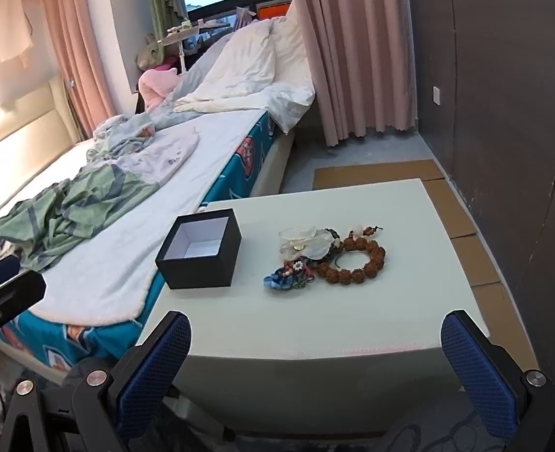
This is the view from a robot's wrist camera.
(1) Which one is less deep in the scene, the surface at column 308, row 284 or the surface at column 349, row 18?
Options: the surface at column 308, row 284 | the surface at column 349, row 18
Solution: the surface at column 308, row 284
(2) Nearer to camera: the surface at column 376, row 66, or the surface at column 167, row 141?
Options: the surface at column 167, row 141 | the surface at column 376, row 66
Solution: the surface at column 167, row 141
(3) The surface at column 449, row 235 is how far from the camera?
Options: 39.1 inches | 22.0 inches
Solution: 39.1 inches
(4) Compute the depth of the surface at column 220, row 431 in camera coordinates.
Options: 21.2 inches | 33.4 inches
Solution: 21.2 inches
